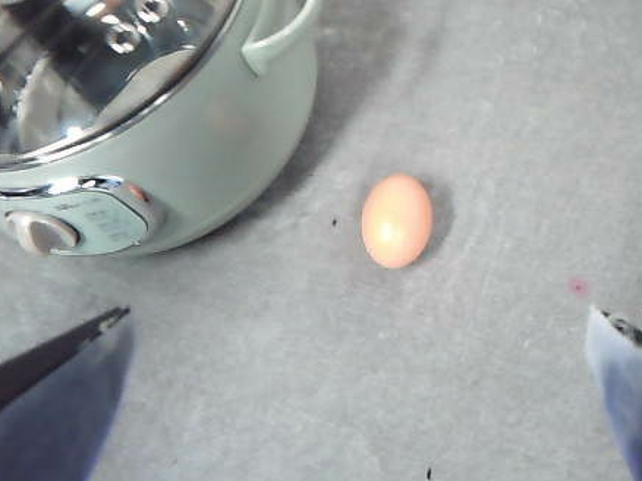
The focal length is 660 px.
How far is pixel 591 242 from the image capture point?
37.6cm

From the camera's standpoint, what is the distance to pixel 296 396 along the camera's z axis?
39.5 centimetres

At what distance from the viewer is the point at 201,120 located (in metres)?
0.361

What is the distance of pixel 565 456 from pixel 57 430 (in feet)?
0.216

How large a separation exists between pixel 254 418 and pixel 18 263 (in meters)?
0.220

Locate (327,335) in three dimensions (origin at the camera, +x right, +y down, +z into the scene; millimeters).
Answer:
(4, 57, 405)

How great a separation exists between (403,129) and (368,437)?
0.658 ft

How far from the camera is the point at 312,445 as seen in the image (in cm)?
38.2

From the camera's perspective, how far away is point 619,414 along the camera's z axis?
101mm

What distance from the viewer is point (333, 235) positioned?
1.411 feet

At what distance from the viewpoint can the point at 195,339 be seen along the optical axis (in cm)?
43.0

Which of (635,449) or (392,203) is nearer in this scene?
(635,449)

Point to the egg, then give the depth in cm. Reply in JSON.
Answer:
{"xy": [396, 220], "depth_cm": 38.1}

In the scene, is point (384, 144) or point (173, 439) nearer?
point (173, 439)

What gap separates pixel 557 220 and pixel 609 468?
334mm

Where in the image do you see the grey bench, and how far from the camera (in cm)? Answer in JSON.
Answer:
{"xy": [600, 69], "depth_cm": 41.7}

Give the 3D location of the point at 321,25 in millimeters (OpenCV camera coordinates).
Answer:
(0, -166, 503)

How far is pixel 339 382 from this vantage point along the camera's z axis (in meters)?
0.391

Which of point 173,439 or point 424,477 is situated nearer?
point 173,439
